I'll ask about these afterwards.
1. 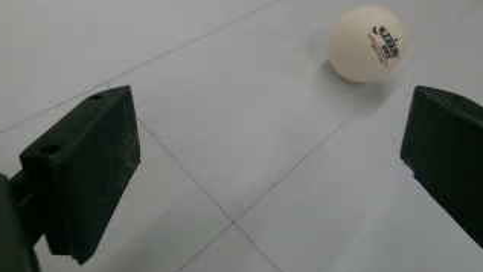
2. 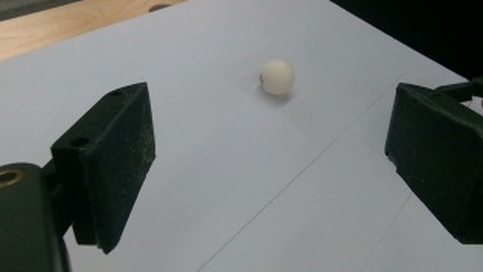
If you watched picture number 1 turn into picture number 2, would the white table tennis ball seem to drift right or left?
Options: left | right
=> left
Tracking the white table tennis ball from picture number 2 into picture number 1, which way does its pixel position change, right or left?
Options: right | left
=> right
